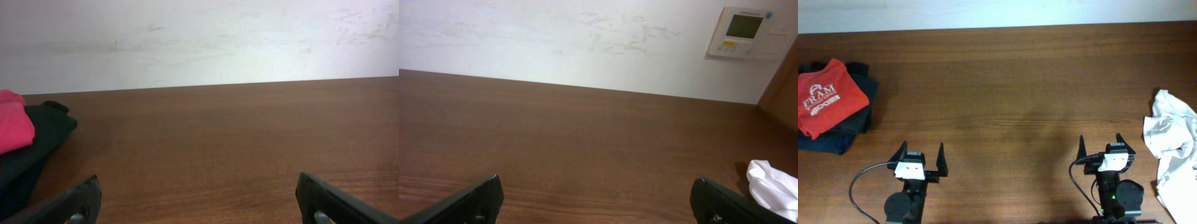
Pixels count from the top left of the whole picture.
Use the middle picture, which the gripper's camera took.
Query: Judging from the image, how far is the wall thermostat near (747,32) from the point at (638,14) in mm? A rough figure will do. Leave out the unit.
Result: 300
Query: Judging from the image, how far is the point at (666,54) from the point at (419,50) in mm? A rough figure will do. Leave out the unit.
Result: 706
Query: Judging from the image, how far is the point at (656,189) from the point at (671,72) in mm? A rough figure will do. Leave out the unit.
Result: 400
